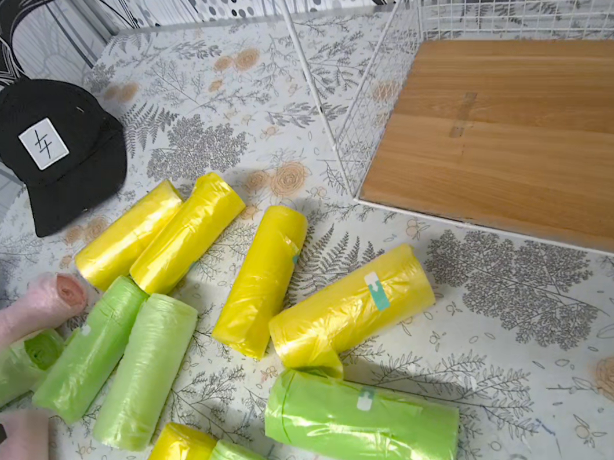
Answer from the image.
<question>Moving the labelled yellow roll at (x=254, y=303) toward the labelled green roll at (x=76, y=378): is that a move to the left or to the right in this view? Return JSON.</question>
<answer>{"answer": "left"}</answer>
<question>Can you confirm whether the labelled yellow roll at (x=254, y=303) is wider than 2 centimetres? Return JSON.</question>
<answer>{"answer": true}</answer>
<question>Which direction in the image, down or up, should the labelled yellow roll at (x=254, y=303) be moved toward the labelled green roll at (x=76, y=378)? Return JSON.</question>
<answer>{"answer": "down"}</answer>
